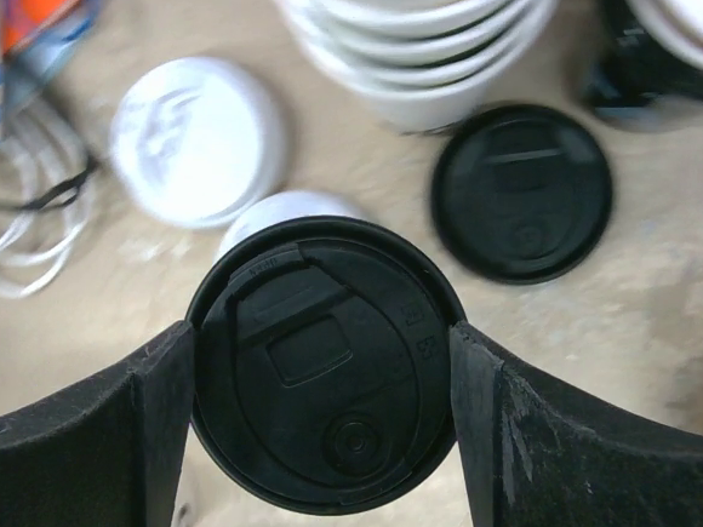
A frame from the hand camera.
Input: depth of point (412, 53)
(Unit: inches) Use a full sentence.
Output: By my estimate, point (412, 53) is 6.5in from the camera.
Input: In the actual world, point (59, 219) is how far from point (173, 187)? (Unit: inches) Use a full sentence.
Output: Between point (59, 219) and point (173, 187), the distance is 3.6in.
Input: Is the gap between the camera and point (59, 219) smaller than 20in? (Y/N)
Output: Y
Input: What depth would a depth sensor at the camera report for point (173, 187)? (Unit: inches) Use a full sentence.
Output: The z-distance from the camera to point (173, 187) is 10.8in.
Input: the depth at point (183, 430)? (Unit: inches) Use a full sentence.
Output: The distance between the lens and point (183, 430) is 5.0in.
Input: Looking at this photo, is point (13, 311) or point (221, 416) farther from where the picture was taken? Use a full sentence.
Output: Given point (13, 311) and point (221, 416), the farther one from the lens is point (13, 311).
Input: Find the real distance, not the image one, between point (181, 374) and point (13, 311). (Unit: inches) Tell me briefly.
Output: Straight-line distance, point (181, 374) to point (13, 311): 10.0in.
